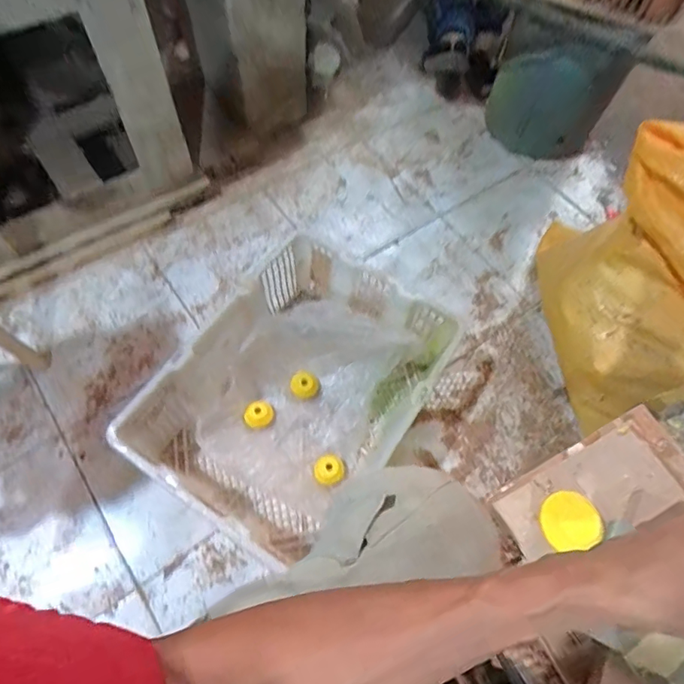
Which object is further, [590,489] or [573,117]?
[573,117]

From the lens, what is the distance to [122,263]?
3.445 feet

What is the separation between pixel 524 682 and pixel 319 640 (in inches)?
8.63

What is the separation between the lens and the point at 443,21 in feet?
4.112

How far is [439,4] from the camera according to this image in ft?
4.024

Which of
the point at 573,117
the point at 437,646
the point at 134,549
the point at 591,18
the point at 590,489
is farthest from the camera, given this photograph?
the point at 573,117

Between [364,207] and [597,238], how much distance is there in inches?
19.58

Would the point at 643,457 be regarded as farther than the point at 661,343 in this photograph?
No

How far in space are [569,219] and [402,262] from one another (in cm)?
41.7

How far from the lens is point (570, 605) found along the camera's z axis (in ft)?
0.858

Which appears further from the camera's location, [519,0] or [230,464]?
[519,0]

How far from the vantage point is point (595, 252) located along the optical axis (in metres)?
0.859

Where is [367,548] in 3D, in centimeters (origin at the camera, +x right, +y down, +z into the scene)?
(1.7, 13.7, 32.4)

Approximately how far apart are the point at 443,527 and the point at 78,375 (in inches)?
33.06

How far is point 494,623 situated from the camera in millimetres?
262

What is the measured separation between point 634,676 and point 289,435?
2.036 ft

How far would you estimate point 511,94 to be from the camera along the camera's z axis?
3.768ft

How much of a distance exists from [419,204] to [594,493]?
33.43 inches

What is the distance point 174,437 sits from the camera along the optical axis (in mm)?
853

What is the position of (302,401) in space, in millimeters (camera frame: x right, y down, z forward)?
(-72, 108, 892)

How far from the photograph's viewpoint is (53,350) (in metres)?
0.967

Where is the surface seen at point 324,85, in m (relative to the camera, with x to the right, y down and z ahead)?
(-0.043, -0.626, 1.190)

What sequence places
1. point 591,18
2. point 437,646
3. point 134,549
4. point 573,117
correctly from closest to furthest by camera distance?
point 437,646 → point 134,549 → point 591,18 → point 573,117
